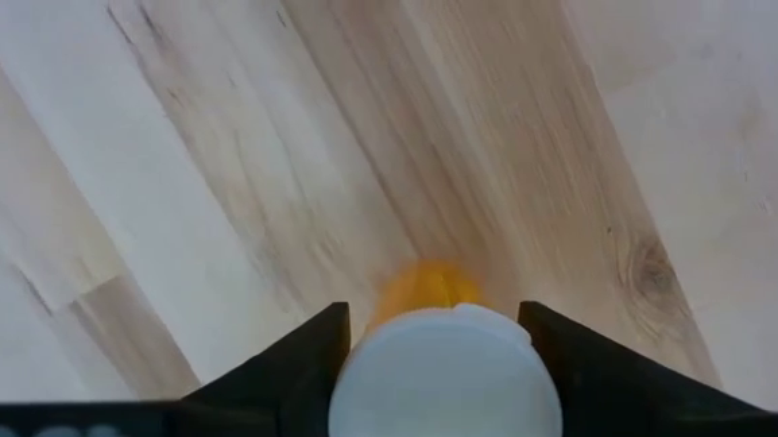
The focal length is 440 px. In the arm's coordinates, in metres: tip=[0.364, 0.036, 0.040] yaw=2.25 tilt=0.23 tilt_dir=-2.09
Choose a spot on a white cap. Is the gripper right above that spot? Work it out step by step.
White cap: pixel (444, 398)
Spot straight below the gripper: (440, 323)
Error right in the image ≈ 0.001 m
Error up in the image ≈ -0.006 m
Image right, in the arm's axes = (cos(yaw), sin(yaw)) = (cos(2.25), sin(2.25)) = (-0.628, 0.778)
Image up, in the arm's axes = (-sin(yaw), cos(yaw)) = (-0.778, -0.628)
Move = error right × image right + error up × image up = 0.001 × (-0.628, 0.778) + (-0.006) × (-0.778, -0.628) = (0.004, 0.005) m
Goal = tip + move = (0.364, 0.036) + (0.004, 0.005) = (0.368, 0.041) m
Distance to move = √(0.004² + 0.005²) = 0.006 m
Lined up (within 0.02 m)? 0.006 < 0.02, so yes
